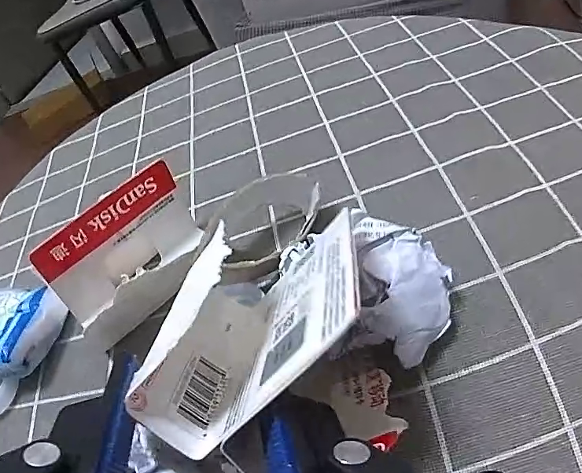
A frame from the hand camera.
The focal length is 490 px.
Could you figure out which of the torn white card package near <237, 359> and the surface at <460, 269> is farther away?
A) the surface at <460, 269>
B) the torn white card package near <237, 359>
A
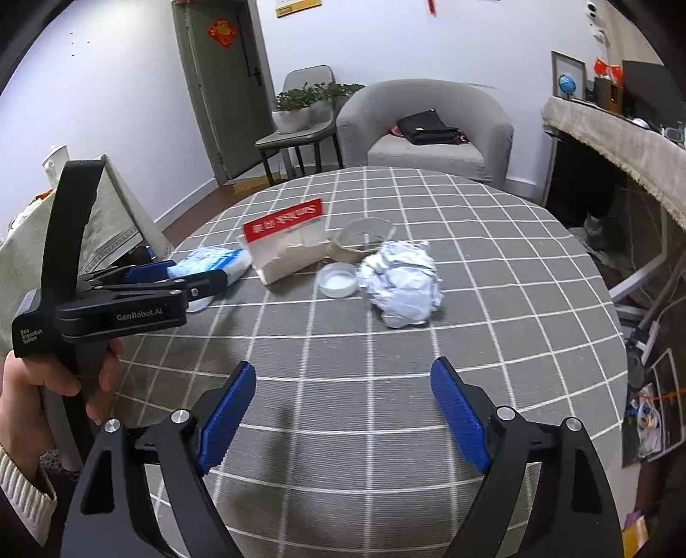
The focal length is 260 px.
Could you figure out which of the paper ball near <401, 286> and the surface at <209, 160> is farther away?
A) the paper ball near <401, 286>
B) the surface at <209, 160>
B
